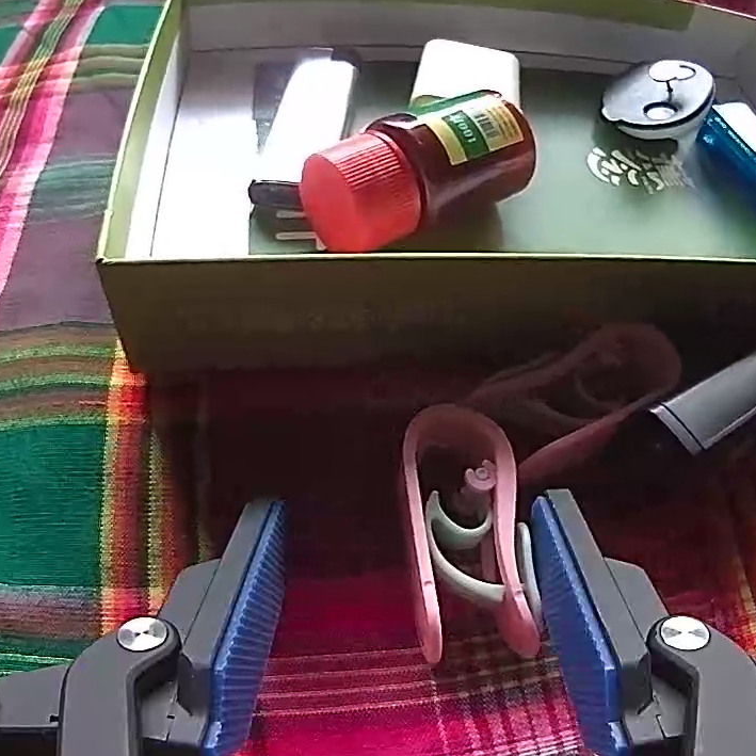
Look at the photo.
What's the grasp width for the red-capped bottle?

1.1 inches.

